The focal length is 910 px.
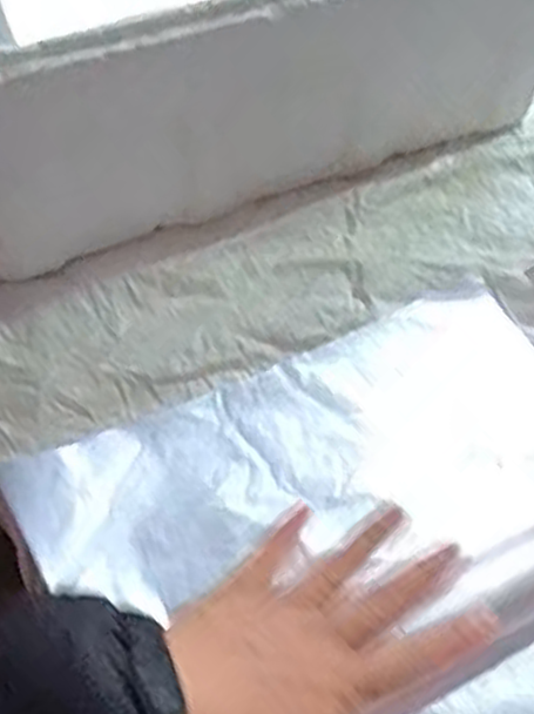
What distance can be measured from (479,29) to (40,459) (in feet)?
1.20

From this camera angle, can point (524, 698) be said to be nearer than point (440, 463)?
Yes

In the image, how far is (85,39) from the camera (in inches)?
17.62

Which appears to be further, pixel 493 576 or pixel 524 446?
pixel 524 446

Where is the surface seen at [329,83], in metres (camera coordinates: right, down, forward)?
(0.036, -0.161, 0.543)

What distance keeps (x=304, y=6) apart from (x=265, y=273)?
153mm

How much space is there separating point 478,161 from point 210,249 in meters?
0.20

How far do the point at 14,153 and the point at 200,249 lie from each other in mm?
135

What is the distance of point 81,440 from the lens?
483 mm

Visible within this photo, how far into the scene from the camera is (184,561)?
453 millimetres

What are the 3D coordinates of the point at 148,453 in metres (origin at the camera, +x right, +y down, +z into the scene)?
(-0.063, 0.051, 0.482)

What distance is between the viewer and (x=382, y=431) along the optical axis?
0.50 meters

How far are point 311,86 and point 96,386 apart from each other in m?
0.21

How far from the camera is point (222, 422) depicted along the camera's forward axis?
495 mm

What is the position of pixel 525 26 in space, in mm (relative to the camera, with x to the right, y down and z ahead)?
(160, -205, 580)

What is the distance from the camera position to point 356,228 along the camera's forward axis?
583 mm

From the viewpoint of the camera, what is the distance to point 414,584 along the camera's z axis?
1.354ft

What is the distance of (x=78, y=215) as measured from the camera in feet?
1.72

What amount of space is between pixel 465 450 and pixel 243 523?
0.417ft

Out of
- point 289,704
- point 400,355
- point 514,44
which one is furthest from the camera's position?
point 514,44

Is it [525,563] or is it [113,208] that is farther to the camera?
[113,208]

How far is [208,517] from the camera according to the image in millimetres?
464

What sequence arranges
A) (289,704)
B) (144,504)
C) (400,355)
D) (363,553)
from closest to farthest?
(289,704) < (363,553) < (144,504) < (400,355)
